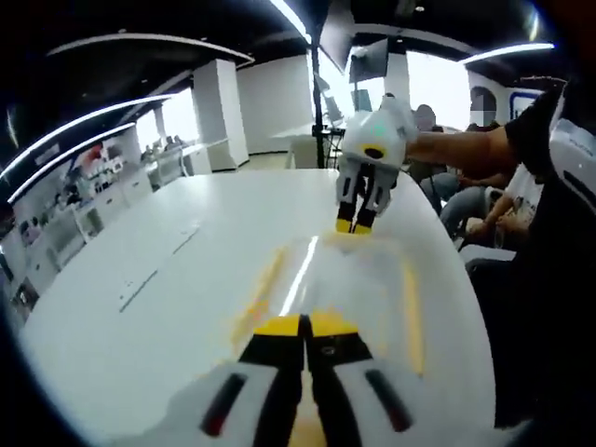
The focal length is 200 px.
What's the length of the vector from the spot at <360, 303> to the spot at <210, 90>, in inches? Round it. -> about 187 in
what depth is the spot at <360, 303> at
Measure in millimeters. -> about 234 mm
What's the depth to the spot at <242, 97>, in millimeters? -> about 4203 mm
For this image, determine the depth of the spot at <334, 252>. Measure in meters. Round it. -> about 0.33 m
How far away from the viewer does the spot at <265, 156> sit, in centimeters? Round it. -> about 469 cm
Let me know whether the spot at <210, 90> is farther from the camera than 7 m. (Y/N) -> N
